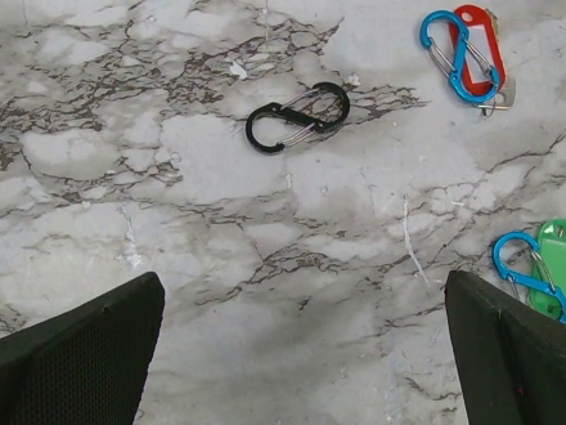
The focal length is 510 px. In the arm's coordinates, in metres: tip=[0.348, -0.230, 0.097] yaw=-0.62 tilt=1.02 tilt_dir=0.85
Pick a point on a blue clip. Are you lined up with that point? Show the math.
Blue clip: pixel (454, 71)
Where the gripper would land if lowered straight down: (283, 286)
Offset right in the picture ≈ 0.083 m
Offset up in the picture ≈ 0.104 m
Picture right, in the arm's axes = (cos(yaw), sin(yaw)) = (cos(-0.62), sin(-0.62)) = (0.814, -0.581)
Picture up, in the arm's axes = (-sin(yaw), cos(yaw)) = (0.581, 0.814)
Move = offset right × picture right + offset up × picture up = 0.083 × (0.814, -0.581) + 0.104 × (0.581, 0.814) = (0.128, 0.036) m
Goal = tip + move = (0.348, -0.230) + (0.128, 0.036) = (0.476, -0.194) m
Length of the move = √(0.128² + 0.036²) = 0.133 m
Lined up (within 0.02 m)? 0.133 ≥ 0.02, so no
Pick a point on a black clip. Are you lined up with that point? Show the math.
Black clip: pixel (314, 126)
Where the gripper would land if lowered straight down: (283, 286)
Offset right in the picture ≈ 0.013 m
Offset up in the picture ≈ 0.073 m
Picture right, in the arm's axes = (cos(yaw), sin(yaw)) = (cos(-0.62), sin(-0.62)) = (0.814, -0.581)
Picture up, in the arm's axes = (-sin(yaw), cos(yaw)) = (0.581, 0.814)
Move = offset right × picture right + offset up × picture up = 0.013 × (0.814, -0.581) + 0.073 × (0.581, 0.814) = (0.053, 0.052) m
Goal = tip + move = (0.348, -0.230) + (0.053, 0.052) = (0.401, -0.178) m
Length of the move = √(0.053² + 0.052²) = 0.074 m
Lined up (within 0.02 m)? 0.074 ≥ 0.02, so no
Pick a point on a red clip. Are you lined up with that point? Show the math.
Red clip: pixel (480, 23)
Where the gripper would land if lowered straight down: (283, 286)
Offset right in the picture ≈ 0.099 m
Offset up in the picture ≈ 0.132 m
Picture right, in the arm's axes = (cos(yaw), sin(yaw)) = (cos(-0.62), sin(-0.62)) = (0.814, -0.581)
Picture up, in the arm's axes = (-sin(yaw), cos(yaw)) = (0.581, 0.814)
Move = offset right × picture right + offset up × picture up = 0.099 × (0.814, -0.581) + 0.132 × (0.581, 0.814) = (0.157, 0.050) m
Goal = tip + move = (0.348, -0.230) + (0.157, 0.050) = (0.505, -0.180) m
Length of the move = √(0.157² + 0.050²) = 0.165 m
Lined up (within 0.02 m)? 0.165 ≥ 0.02, so no
